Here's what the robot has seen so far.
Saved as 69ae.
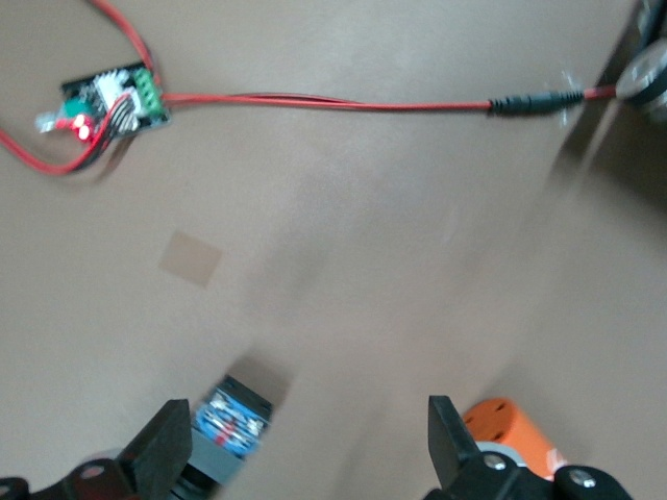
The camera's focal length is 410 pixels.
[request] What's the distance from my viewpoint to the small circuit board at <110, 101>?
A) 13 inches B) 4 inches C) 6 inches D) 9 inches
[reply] D
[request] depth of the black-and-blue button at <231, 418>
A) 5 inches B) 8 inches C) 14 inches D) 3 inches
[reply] B
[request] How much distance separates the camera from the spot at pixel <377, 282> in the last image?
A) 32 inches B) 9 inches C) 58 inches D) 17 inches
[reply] B
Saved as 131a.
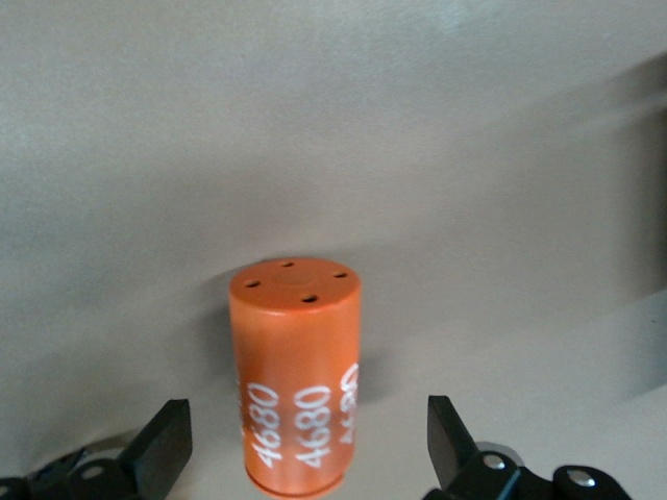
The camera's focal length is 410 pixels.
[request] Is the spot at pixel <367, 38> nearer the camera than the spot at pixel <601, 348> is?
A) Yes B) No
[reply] A
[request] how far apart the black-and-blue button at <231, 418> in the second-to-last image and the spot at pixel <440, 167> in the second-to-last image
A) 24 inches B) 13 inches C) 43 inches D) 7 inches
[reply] D
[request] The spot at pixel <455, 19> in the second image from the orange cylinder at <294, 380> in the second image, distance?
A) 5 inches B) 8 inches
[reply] A
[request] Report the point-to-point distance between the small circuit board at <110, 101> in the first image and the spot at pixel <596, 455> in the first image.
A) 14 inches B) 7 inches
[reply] A
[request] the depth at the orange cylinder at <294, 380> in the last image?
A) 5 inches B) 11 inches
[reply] A
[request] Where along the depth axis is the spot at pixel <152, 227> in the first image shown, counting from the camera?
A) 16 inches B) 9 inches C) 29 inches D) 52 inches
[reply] B
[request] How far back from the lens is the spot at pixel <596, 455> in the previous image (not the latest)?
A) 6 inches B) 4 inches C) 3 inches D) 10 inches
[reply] D
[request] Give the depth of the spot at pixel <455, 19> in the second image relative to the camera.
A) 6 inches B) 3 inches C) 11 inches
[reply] A
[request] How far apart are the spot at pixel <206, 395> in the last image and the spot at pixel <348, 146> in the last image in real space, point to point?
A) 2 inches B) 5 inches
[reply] B
